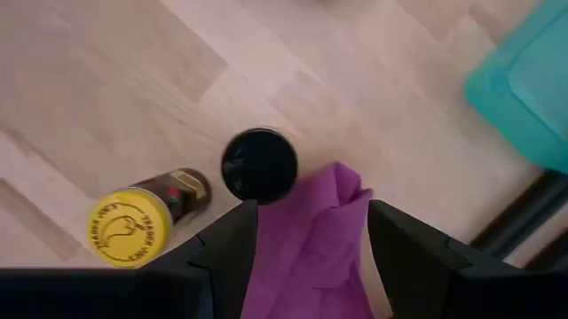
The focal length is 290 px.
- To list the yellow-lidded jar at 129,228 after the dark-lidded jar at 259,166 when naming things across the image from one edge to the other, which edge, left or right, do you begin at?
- Right
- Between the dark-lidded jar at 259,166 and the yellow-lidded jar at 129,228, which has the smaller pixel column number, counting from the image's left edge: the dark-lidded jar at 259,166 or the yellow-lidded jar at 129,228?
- The yellow-lidded jar
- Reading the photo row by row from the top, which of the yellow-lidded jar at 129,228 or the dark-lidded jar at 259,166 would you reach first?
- The dark-lidded jar
